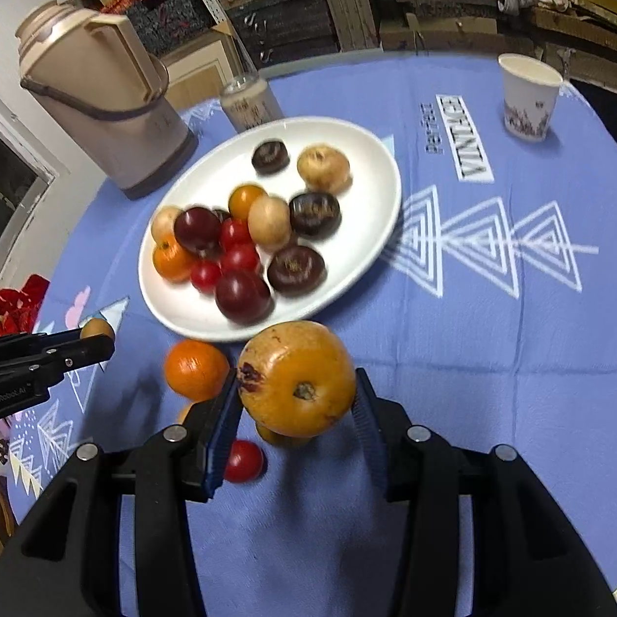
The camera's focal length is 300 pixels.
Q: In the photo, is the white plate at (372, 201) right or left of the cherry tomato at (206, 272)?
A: Right
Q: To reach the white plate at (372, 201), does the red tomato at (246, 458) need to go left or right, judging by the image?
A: Right
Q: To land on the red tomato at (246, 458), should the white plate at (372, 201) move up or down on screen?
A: Down
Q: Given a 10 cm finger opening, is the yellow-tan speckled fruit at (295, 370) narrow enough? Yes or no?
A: Yes
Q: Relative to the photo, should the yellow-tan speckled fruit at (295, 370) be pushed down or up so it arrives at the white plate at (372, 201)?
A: Up
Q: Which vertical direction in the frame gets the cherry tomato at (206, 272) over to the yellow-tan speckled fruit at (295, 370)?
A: Down
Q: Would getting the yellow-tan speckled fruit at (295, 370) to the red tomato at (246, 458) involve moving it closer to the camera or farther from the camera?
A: Farther
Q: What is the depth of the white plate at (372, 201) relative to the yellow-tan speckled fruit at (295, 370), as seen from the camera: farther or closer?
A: Farther
